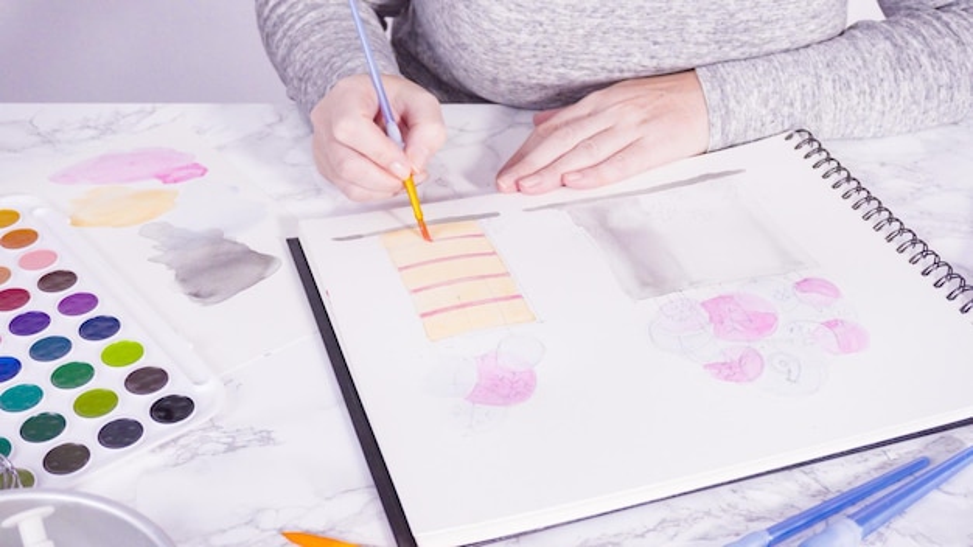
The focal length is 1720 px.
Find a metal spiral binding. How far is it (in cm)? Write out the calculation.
Position in the image: (885, 221)
Edge pixels: (791, 132), (972, 305)
Apparent size = √((972 - 791)² + (305 - 132)²) = 250 px
Real size ≈ 17.0 cm
Depth = focal length · real size / apparent size = 1720 · 17.0 / 250 = 117.0 cm
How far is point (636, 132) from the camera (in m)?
1.253
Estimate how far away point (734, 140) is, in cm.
127.1
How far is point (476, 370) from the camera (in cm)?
104.3
